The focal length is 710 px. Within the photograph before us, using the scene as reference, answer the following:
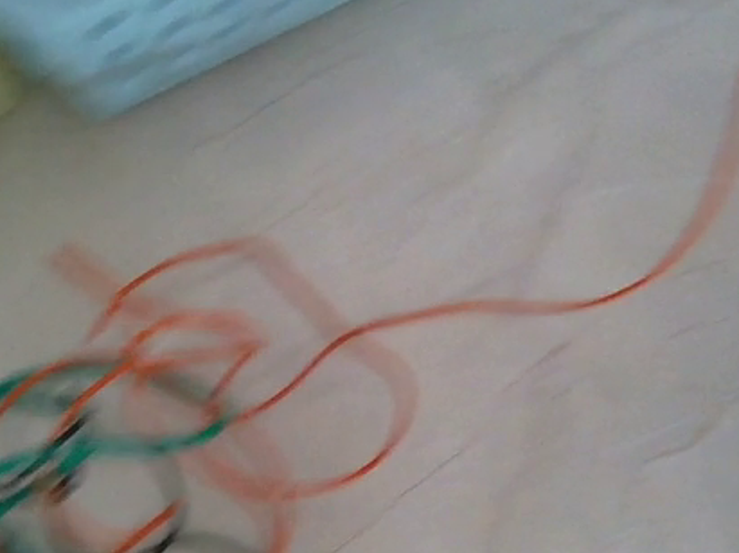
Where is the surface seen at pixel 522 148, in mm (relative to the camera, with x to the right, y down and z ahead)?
(47, -39, 225)

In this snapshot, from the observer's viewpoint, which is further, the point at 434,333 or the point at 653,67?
the point at 653,67

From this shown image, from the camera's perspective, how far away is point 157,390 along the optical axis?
0.654 ft

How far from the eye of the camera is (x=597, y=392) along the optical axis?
0.719 feet

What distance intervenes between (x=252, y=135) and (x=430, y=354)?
0.084 meters

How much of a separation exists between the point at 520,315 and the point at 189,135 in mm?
113

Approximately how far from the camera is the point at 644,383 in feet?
0.728

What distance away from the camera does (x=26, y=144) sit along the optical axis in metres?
0.203

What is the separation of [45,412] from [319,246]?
0.304 feet

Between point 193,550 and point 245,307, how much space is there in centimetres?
7.2

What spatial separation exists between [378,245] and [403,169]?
0.024 metres

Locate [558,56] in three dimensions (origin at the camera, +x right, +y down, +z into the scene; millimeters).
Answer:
(59, -69, 231)

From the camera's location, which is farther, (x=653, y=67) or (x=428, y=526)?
(x=653, y=67)

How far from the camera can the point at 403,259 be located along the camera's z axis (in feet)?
0.706

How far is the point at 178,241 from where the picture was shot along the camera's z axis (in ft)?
0.675

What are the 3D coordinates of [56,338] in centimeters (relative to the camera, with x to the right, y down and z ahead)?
(-9.0, 1.8, 19.7)

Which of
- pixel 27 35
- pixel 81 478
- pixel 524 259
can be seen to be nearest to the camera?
pixel 27 35

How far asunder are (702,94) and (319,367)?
0.151m

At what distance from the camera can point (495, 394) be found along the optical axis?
21.4 cm

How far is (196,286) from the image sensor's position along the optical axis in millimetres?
205

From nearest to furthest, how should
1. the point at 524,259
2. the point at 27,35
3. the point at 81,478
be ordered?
the point at 27,35 < the point at 81,478 < the point at 524,259

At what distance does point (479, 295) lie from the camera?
21.7cm
